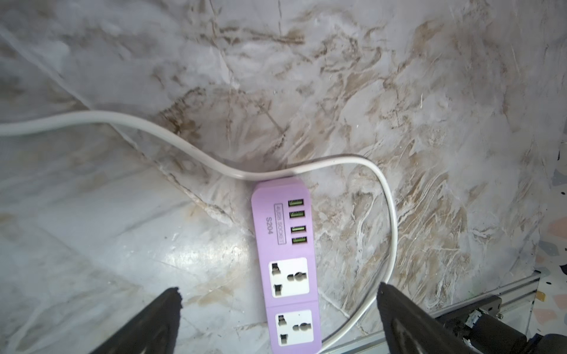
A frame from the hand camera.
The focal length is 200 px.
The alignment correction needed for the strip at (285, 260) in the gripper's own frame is 0.005 m right and 0.046 m down.
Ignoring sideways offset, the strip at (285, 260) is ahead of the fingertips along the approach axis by 0.064 m.
